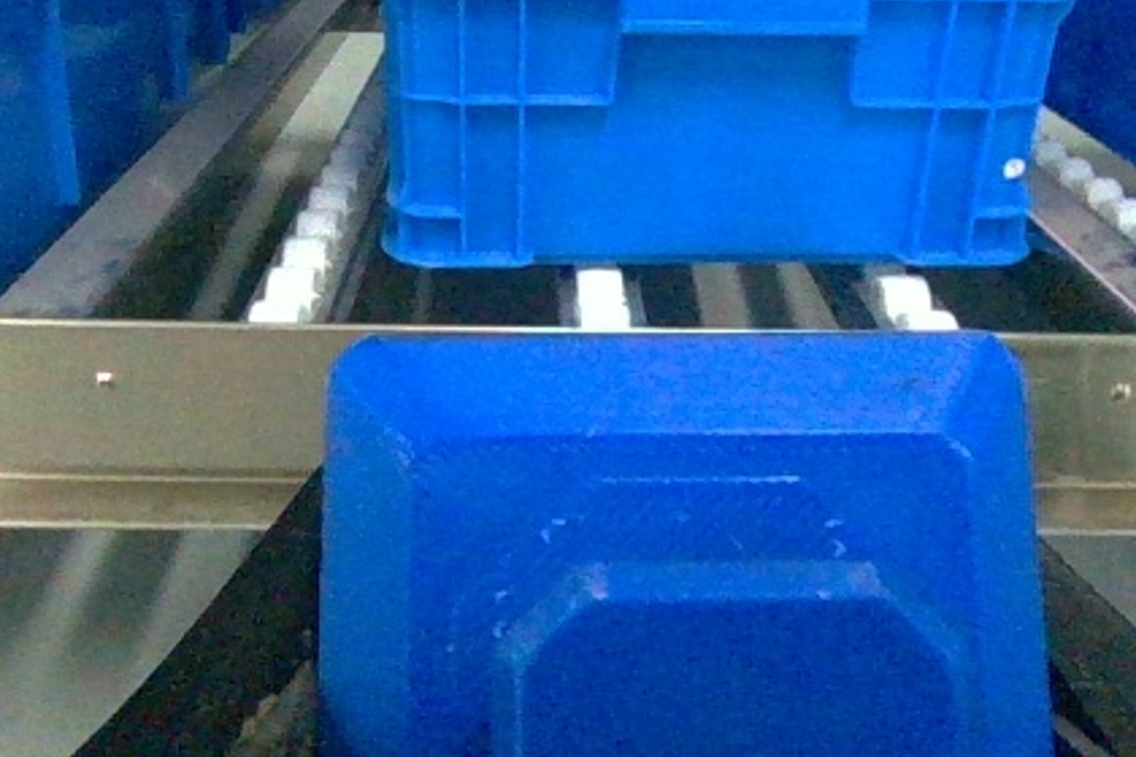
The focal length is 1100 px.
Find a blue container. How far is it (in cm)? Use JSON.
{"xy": [658, 588], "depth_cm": 6.1}
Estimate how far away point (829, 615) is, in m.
0.06
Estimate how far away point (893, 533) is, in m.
0.06
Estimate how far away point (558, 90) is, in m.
0.48
